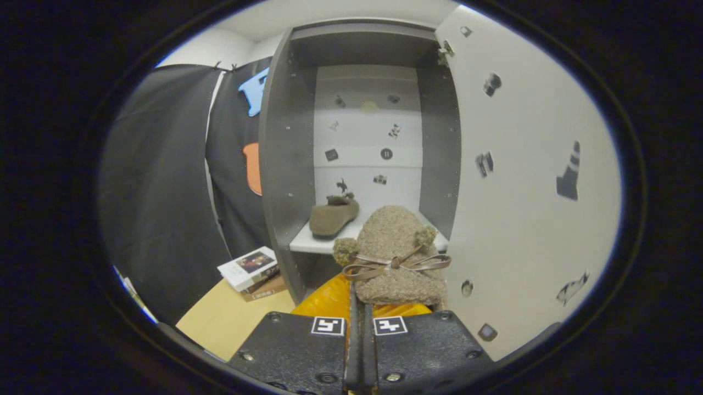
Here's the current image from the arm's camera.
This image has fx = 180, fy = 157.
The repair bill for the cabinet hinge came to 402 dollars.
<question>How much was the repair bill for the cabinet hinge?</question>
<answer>402 dollars</answer>
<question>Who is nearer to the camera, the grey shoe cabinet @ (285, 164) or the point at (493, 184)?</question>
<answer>The point at (493, 184).</answer>
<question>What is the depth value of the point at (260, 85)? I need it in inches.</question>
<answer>27.0 inches.</answer>
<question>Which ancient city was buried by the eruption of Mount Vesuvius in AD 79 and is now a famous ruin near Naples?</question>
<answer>The city of Pompeii was buried by the eruption.</answer>
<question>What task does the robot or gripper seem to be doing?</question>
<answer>It seems to be putting footwear into a cabinet or taking it out.</answer>
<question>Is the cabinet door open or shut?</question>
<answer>The cabinet door is open.</answer>
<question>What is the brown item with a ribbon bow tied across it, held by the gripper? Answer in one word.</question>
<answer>Slipper</answer>
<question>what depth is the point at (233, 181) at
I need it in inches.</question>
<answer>31.4 inches.</answer>
